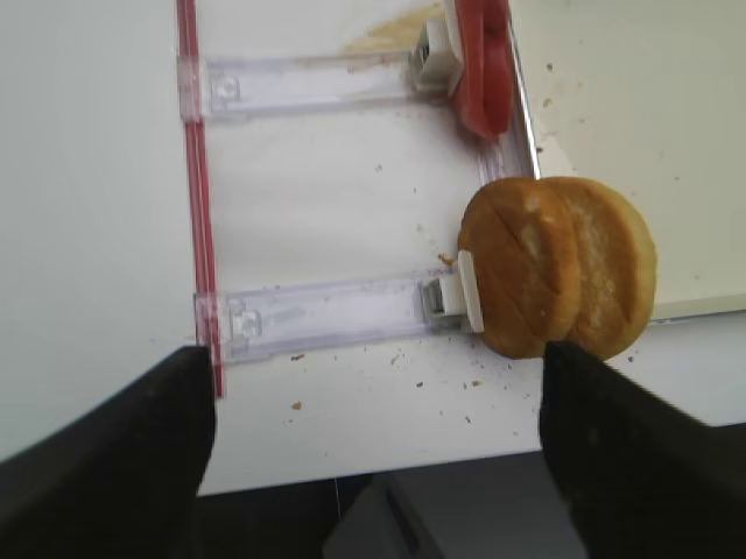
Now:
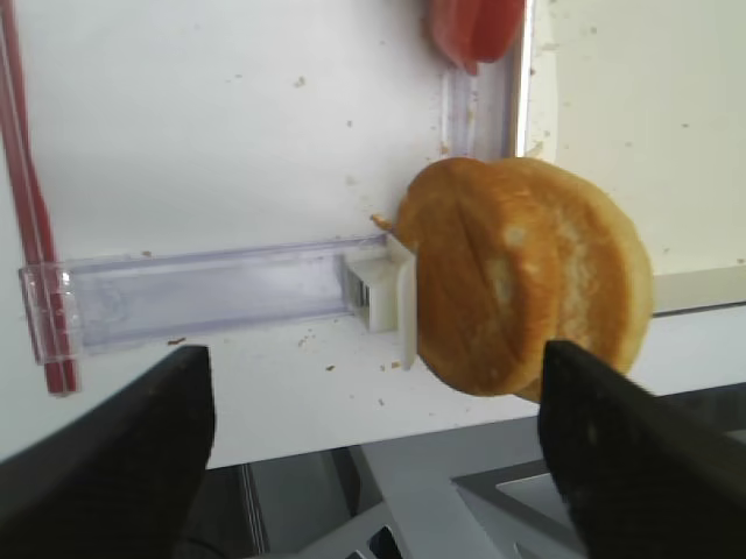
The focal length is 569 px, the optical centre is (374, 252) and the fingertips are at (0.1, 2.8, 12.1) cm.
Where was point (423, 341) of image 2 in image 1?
[490, 330]
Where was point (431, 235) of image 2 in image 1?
[481, 238]
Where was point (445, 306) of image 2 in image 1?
[500, 286]
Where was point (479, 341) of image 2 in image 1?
[527, 296]
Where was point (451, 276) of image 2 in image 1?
[499, 259]
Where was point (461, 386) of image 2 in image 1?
[523, 350]
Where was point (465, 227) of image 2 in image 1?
[501, 218]
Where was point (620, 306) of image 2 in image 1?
[626, 245]
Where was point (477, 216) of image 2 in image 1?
[507, 205]
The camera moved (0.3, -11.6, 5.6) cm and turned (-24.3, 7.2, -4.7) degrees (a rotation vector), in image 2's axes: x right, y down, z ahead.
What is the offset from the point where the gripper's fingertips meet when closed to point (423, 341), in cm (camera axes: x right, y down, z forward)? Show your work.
Same point in image 1: (490, 330)
Lens distortion: small
Without the rotation = (490, 330) rotated by (24.3, -7.2, 4.7) degrees = (422, 91)
Shift in y = 91 - 341 = -250 px
Pixels from centre = 91 - 252 = -161 px
Depth = (focal length * move down - pixels from centre * move ahead) / shift = (569 * (-11.6) - (-161) * 5.6) / (-250) = (-6600.4 - (-901.6)) / (-250) = -5698.8 / (-250) = 22.8 cm
Right of the camera = (x - centre x) * depth / focal length = (423 - 374) * 22.8 / 569 = 2.0 cm
Down from the camera = (y - centre y) * depth / focal length = (341 - 252) * 22.8 / 569 = 3.6 cm
Offset = (right, down, depth) - fingertips = (2.0, 3.6, 22.8) - (0.1, 2.8, 12.1) = (1.9, 0.8, 10.7) cm
Would closing now pinch that exact spot? no
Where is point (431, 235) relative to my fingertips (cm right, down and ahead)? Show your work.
Same point in image 1: (481, 238)
Lens distortion: small
Without the rotation = (481, 238) rotated by (24.3, -7.2, 4.7) degrees = (426, -12)
Shift in y = -12 - 235 = -247 px
Pixels from centre = -12 - 252 = -264 px
Depth = (focal length * move down - pixels from centre * move ahead) / shift = (569 * (-11.6) - (-264) * 5.6) / (-247) = (-6600.4 - (-1478.4)) / (-247) = -5122 / (-247) = 20.7 cm
Right of the camera = (x - centre x) * depth / focal length = (431 - 374) * 20.7 / 569 = 2.1 cm
Down from the camera = (y - centre y) * depth / focal length = (235 - 252) * 20.7 / 569 = -0.6 cm
Offset = (right, down, depth) - fingertips = (2.1, -0.6, 20.7) - (0.1, 2.8, 12.1) = (2.0, -3.4, 8.6) cm
Would closing now pinch that exact spot? no
